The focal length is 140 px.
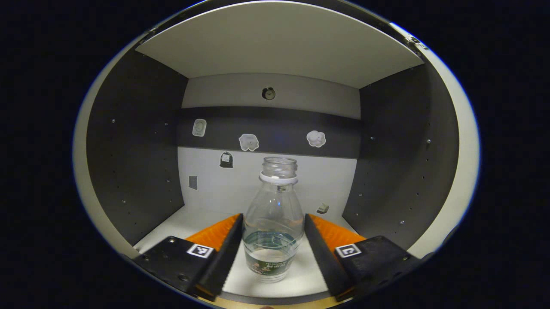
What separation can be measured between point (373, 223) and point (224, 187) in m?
0.350

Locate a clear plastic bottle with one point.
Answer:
(272,227)

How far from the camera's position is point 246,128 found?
29.3 cm

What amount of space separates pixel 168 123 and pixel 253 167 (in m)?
0.243

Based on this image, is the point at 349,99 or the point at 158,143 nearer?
the point at 158,143

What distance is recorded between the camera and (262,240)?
0.111m

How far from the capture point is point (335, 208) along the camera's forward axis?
31.1 centimetres

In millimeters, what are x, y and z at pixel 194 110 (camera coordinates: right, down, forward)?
(-202, -135, 288)

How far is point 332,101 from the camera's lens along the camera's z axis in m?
0.283

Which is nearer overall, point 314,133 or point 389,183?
point 389,183

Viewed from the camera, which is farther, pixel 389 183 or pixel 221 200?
pixel 221 200

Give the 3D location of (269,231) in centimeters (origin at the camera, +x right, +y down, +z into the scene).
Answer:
(-0.4, 7.9, 11.2)

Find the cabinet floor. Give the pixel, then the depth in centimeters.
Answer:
(197, 219), 28.2 centimeters

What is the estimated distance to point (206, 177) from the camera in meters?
0.311

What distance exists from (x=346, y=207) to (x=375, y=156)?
177 mm

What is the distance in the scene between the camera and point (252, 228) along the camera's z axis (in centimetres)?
11.8

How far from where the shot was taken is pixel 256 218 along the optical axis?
0.389 ft

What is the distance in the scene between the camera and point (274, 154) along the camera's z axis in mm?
299

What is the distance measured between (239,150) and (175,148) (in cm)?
18.2
